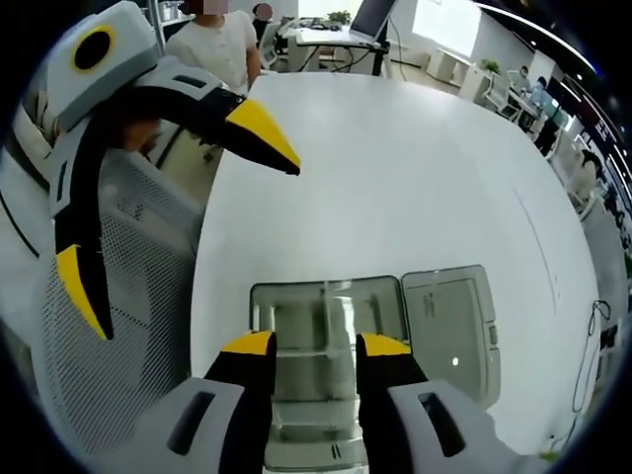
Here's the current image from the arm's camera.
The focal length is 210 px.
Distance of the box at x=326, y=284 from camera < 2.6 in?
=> no
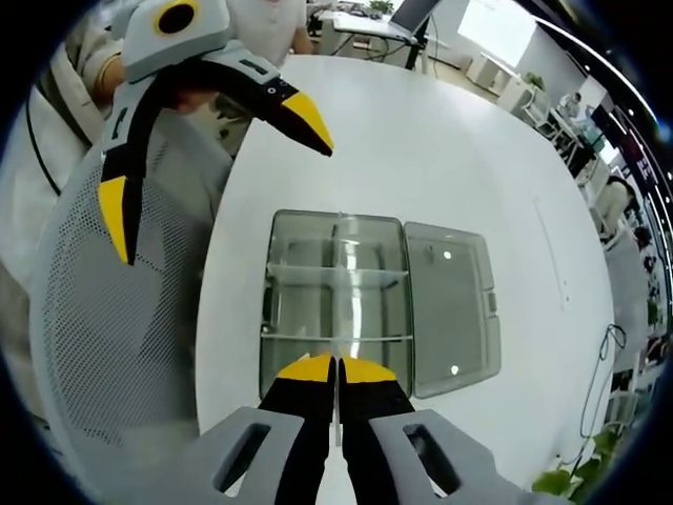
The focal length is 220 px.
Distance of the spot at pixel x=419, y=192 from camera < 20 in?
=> yes
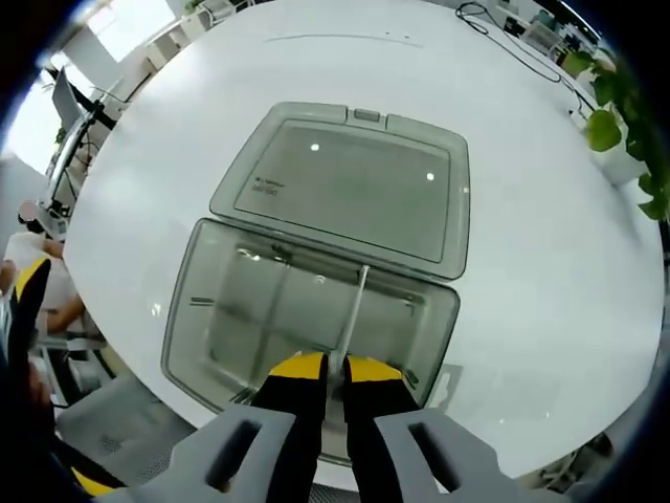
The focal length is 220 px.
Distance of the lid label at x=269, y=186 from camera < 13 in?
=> yes
